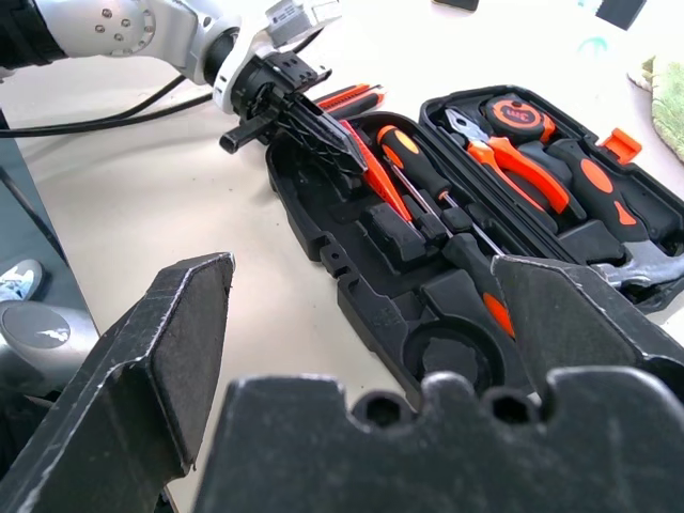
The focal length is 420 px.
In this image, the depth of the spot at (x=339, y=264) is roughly 259 mm.
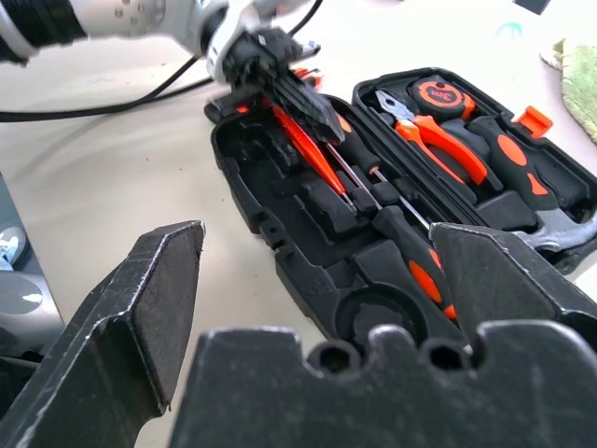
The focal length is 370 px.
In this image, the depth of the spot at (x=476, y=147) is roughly 327 mm.
